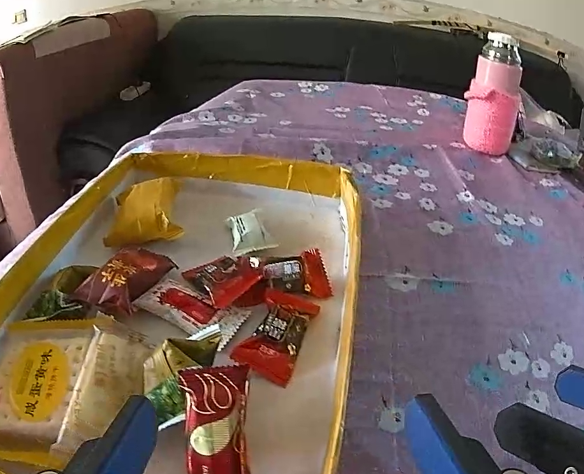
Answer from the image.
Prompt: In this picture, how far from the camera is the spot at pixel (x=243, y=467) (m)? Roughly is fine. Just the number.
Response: 0.15

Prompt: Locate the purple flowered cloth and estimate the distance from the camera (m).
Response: (x=523, y=285), 0.30m

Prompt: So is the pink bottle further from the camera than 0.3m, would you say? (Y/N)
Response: Y

